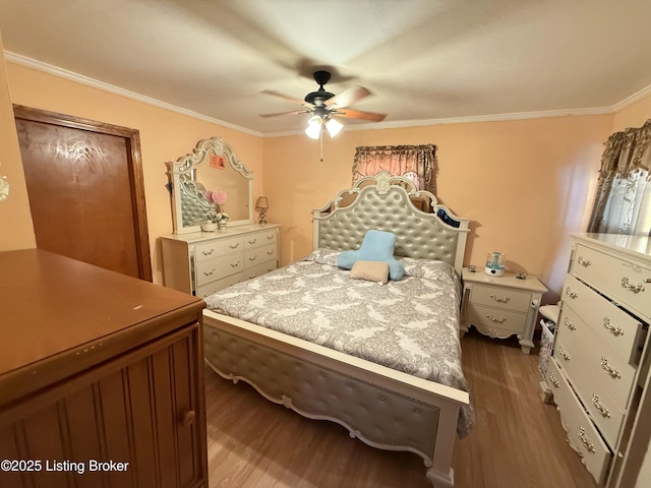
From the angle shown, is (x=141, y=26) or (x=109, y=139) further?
(x=109, y=139)

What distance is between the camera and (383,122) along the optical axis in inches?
130

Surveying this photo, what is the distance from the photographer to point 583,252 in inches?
69.8

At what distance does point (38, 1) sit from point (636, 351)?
126 inches

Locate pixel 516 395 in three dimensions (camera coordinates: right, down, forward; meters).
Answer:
(1.43, 1.14, 2.07)

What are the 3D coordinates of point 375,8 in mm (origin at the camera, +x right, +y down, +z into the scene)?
(238, -1114, 1311)

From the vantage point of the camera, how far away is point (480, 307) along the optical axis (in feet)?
9.11

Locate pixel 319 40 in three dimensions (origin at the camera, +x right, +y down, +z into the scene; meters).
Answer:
(-0.03, -1.17, 1.58)

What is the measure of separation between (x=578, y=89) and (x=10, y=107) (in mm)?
3380

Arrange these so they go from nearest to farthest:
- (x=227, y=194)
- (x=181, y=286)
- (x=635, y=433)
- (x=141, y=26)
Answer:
(x=635, y=433)
(x=141, y=26)
(x=181, y=286)
(x=227, y=194)

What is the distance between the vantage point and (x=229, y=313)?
6.42ft

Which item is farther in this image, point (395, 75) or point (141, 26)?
point (395, 75)

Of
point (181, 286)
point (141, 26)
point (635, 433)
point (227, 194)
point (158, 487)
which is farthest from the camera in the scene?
point (227, 194)

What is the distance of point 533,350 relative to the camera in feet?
8.80

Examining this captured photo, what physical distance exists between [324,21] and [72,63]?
189cm

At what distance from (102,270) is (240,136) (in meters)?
3.41

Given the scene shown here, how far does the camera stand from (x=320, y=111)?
2072 mm

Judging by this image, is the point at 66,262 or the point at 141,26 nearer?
the point at 66,262

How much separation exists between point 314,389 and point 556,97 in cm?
295

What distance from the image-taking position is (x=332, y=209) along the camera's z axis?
12.2ft

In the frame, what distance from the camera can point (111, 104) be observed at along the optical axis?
2438 mm

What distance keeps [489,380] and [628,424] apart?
1.04 m

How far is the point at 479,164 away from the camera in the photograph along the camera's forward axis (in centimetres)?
300
